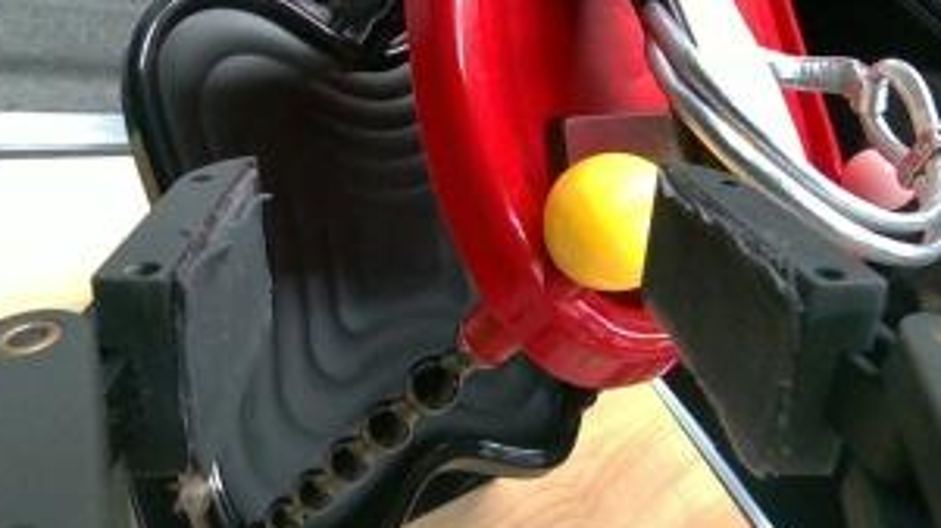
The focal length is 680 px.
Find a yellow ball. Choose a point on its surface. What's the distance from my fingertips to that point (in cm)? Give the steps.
Where the fingertips would meet: at (445, 189), depth ≈ 10.8 cm
Yellow ball: at (601, 195), depth ≈ 15.1 cm
Ahead = object depth − fingertip depth = 15.1 − 10.8 = 4.3 cm
Right of the fingertips ≈ 3.6 cm
Down from the fingertips ≈ -0.1 cm
Distance = √(ahead² + right² + down²) = √(4.3² + 3.6² + (-0.1)²) = 5.6 cm
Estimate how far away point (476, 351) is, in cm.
18.1
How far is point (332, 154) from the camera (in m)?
0.39
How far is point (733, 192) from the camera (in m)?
0.09
